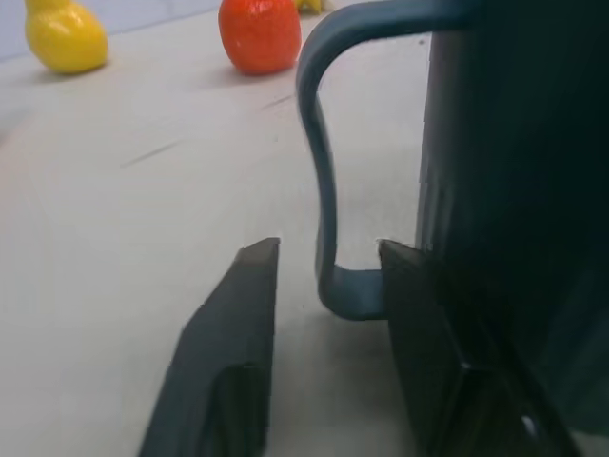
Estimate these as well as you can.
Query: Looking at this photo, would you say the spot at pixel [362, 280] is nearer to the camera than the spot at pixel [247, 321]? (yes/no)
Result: No
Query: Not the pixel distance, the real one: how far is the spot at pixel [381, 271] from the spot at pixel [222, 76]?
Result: 0.277 meters
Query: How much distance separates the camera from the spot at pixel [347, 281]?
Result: 0.093 meters
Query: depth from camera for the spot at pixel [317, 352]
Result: 0.100 meters
